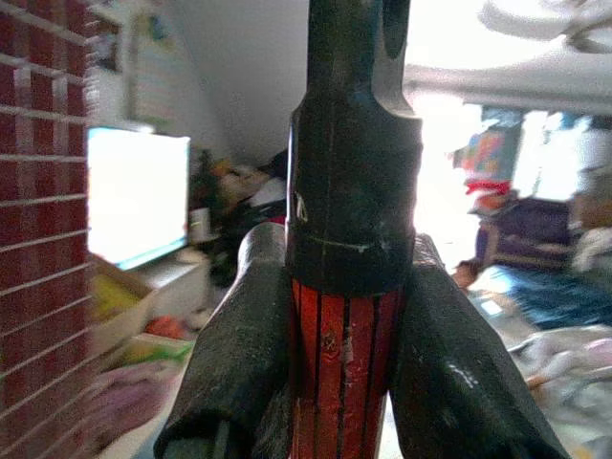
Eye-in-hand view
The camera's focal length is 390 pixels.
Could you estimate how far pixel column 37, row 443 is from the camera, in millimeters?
Approx. 501mm.

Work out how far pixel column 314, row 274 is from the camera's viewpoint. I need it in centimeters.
Approx. 6.6cm.

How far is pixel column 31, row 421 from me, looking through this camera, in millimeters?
Approx. 484mm.

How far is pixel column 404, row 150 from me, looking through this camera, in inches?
Approx. 2.4in.

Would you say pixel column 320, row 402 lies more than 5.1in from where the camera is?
No.

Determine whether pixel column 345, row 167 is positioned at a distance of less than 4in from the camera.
Yes.

